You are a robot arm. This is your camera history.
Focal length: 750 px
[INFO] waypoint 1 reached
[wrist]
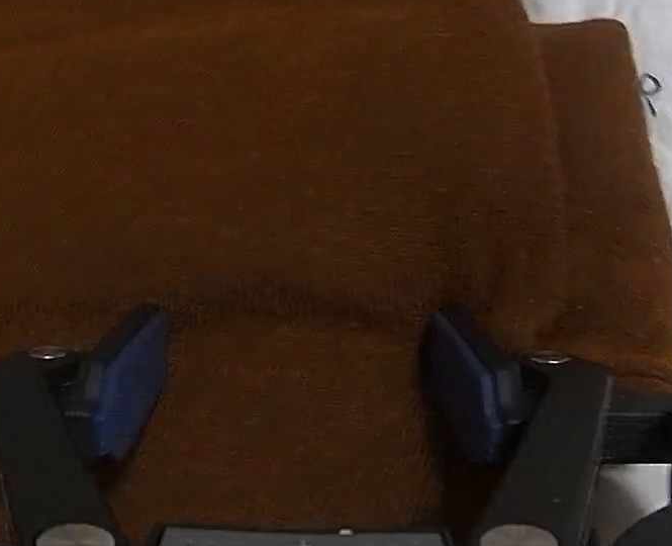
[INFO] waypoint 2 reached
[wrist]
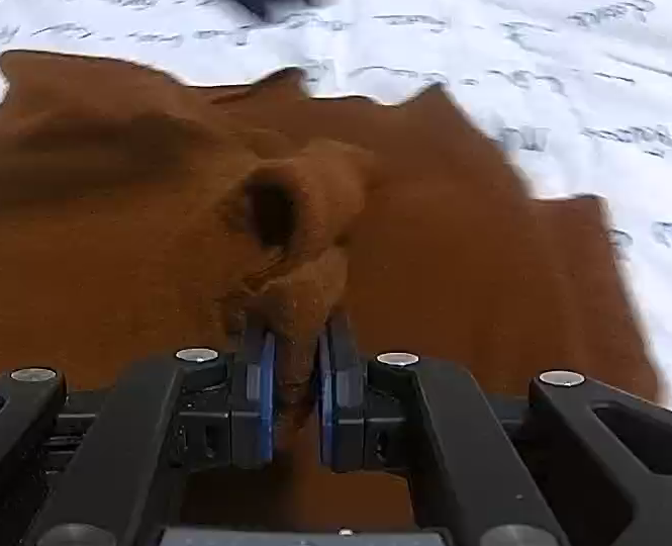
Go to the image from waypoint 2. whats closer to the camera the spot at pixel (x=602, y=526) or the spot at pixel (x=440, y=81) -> spot at pixel (x=602, y=526)
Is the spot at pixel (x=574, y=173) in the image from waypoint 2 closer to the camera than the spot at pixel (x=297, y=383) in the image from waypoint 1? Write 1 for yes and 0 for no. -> 0
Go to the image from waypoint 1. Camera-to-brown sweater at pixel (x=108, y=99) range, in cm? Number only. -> 19.1
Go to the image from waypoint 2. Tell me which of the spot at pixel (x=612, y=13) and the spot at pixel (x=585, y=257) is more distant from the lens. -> spot at pixel (x=612, y=13)
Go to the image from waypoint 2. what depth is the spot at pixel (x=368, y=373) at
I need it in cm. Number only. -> 10.8
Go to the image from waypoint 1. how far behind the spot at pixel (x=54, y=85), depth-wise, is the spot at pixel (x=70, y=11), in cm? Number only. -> 4.1
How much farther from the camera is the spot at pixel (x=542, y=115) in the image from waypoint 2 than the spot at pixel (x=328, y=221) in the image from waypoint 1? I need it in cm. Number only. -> 17.7
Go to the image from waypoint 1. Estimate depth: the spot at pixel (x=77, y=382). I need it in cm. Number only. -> 10.1
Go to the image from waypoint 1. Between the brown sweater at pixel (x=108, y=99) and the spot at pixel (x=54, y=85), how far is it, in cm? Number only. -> 2.1
